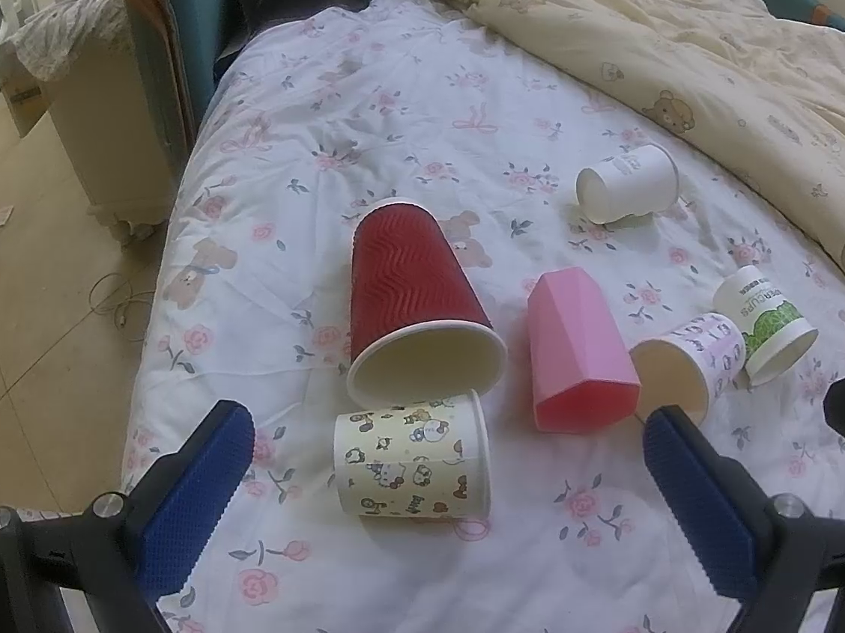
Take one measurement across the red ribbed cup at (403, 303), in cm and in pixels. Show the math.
Physical size ~ 7.3 cm
Edge pixels: (351, 301), (481, 306)
Apparent size = sqrt((481 - 351)**2 + (306 - 301)**2) = 130 px
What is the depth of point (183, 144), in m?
0.45
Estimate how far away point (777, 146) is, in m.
0.41
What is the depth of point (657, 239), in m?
0.40
